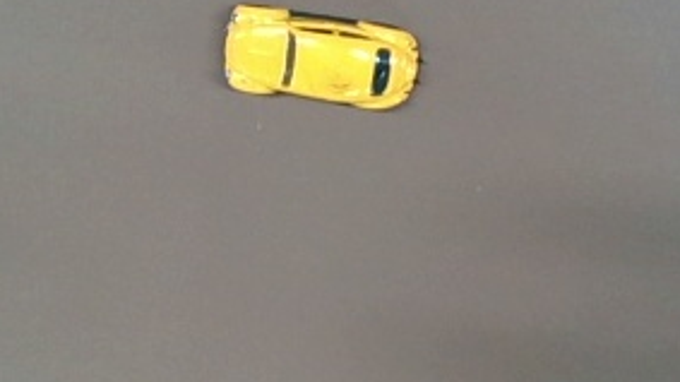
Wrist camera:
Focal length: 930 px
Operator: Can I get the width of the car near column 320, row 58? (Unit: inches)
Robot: About 1.8 in, judging by the image.
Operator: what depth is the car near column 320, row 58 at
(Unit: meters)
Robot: Depth: 0.493 m.
